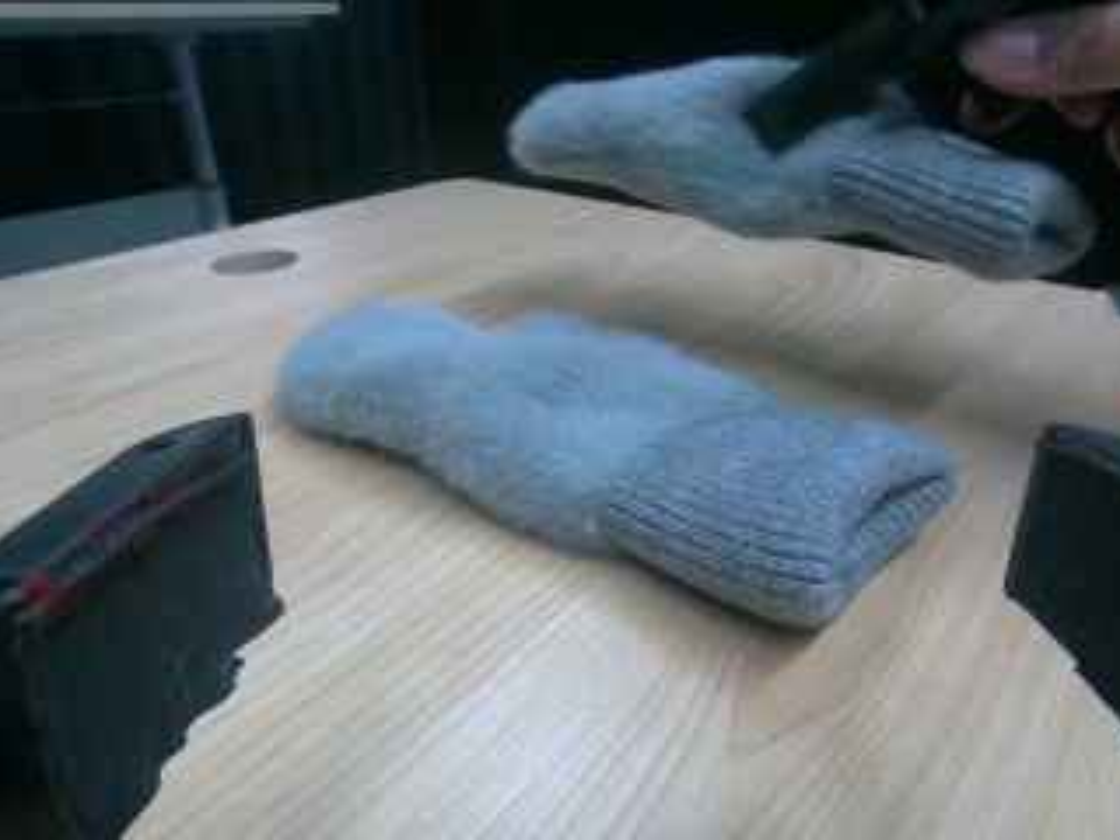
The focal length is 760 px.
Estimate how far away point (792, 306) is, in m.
0.39
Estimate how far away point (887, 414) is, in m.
0.28
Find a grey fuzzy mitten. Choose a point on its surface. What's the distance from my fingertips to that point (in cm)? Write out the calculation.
Where the fingertips would meet: at (632, 471), depth ≈ 11.4 cm
Grey fuzzy mitten: at (645, 134), depth ≈ 29.1 cm
Forward = object depth - fingertip depth = 29.1 - 11.4 = 17.7 cm
Right of the fingertips ≈ 2.0 cm
Down from the fingertips ≈ -11.7 cm
Total distance = √(forward² + right² + down²) = √(17.7² + 2.0² + (-11.7)²) = 21.3 cm
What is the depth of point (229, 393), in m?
0.30
